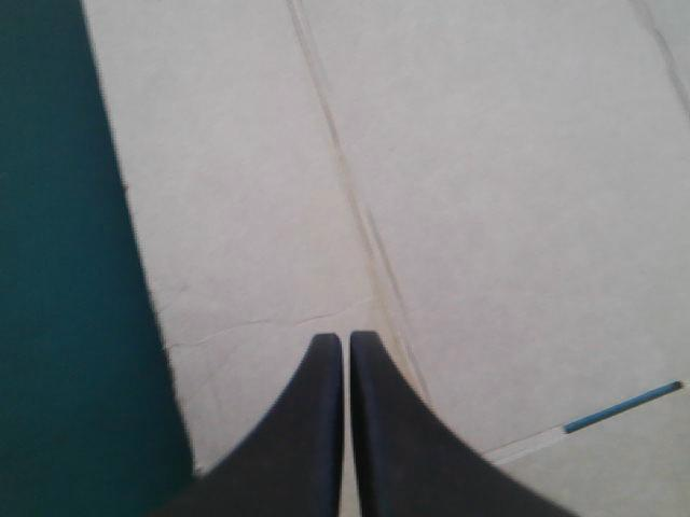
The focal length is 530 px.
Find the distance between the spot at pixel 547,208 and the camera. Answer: approximately 25.7 centimeters
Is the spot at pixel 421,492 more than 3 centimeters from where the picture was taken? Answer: yes
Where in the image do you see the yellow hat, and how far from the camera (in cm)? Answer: not in this picture
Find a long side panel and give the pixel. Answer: 238,194
